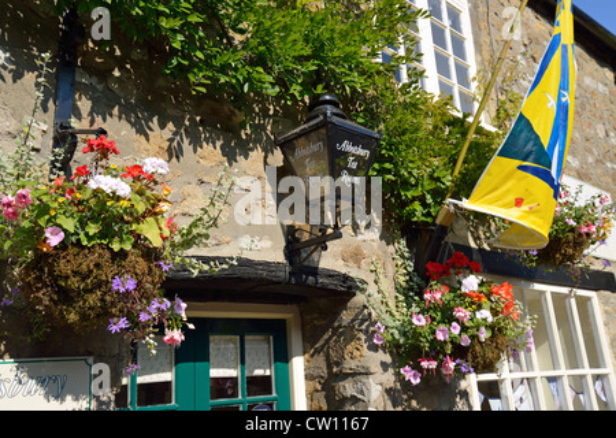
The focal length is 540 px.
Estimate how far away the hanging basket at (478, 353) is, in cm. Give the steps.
Endpoints: (455, 348), (508, 348)
Physical size ≈ 31.6 cm
Size in pixels = 508 - 455 = 53 px
Depth = focal length · physical size / size in pixels = 540 · 31.6 / 53 = 322.0 cm
